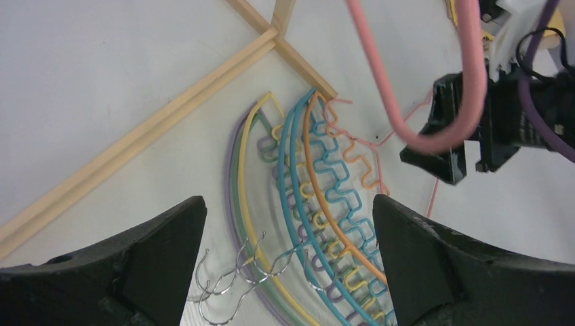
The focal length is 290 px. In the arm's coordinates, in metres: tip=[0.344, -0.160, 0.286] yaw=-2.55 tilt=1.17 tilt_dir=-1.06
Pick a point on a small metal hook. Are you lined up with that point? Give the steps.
Small metal hook: pixel (316, 288)
Going straight down, the gripper lands at: (254, 229)
Error right in the image ≈ 0.076 m
Error up in the image ≈ -0.070 m
Image right, in the arm's axes = (cos(yaw), sin(yaw)) = (cos(-2.55), sin(-2.55)) = (-0.830, -0.558)
Image up, in the arm's axes = (-sin(yaw), cos(yaw)) = (0.558, -0.830)
Move = error right × image right + error up × image up = 0.076 × (-0.830, -0.558) + (-0.070) × (0.558, -0.830) = (-0.102, 0.016) m
Goal = tip + move = (0.344, -0.160) + (-0.102, 0.016) = (0.242, -0.144) m
Length of the move = √((-0.102)² + 0.016²) = 0.103 m
Lined up (within 0.02 m)? 0.103 ≥ 0.02, so no
